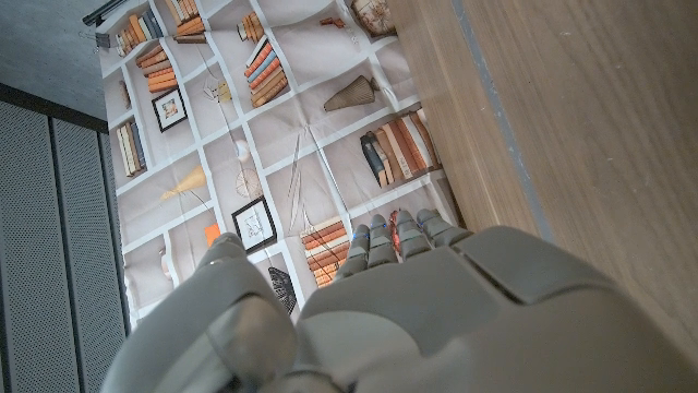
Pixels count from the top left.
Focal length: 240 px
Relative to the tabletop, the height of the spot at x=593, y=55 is 0 centimetres.
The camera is 15 centimetres above the tabletop.
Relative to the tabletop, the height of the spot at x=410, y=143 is 5 centimetres.
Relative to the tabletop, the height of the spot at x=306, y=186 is 30 centimetres.
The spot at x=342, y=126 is 18 centimetres above the tabletop.
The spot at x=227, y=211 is 51 centimetres above the tabletop.
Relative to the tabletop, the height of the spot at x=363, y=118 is 13 centimetres.
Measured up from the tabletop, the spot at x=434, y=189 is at 3 centimetres.
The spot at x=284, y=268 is 39 centimetres above the tabletop.
